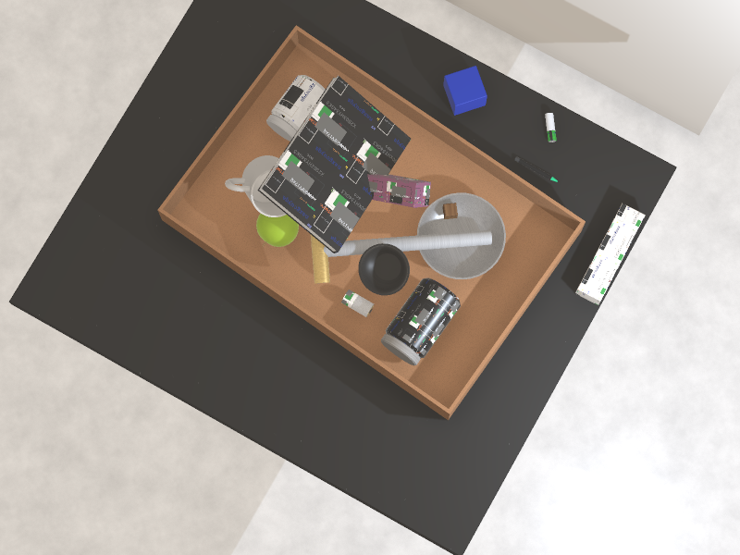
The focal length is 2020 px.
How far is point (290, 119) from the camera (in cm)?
343.6
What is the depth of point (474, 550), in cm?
397.2
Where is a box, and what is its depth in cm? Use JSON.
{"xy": [610, 253], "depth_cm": 341.8}
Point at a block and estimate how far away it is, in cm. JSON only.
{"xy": [450, 211], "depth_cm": 342.8}
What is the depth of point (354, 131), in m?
3.39
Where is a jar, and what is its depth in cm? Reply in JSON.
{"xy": [421, 321], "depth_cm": 335.0}
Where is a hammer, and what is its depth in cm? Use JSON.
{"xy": [400, 242], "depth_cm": 339.2}
